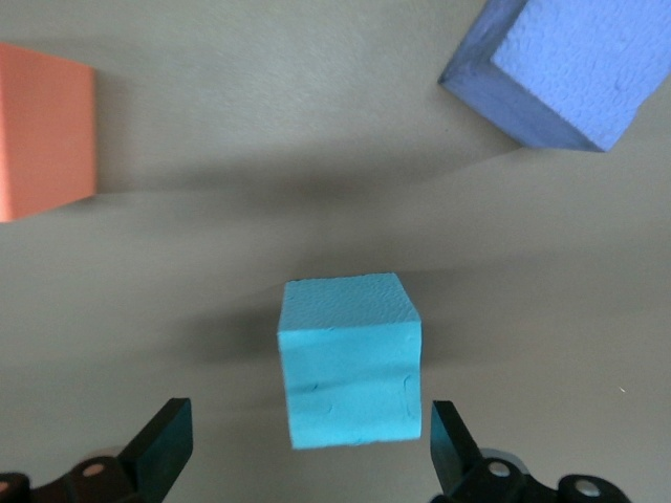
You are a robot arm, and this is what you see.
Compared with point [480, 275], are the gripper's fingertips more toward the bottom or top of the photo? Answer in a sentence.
The gripper's fingertips are closer to the bottom edge than point [480, 275].
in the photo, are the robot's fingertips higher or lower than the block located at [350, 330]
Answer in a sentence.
In the photo, the robot's fingertips appear lower than the block located at [350, 330].
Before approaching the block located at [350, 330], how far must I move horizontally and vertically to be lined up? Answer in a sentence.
Jog 1.5 centimeters to the right and 3.1 centimeters up.
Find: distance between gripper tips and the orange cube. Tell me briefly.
About 15.5 centimeters straight-line.
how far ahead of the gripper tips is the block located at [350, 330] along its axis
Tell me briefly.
Approx. 0.5 centimeters.
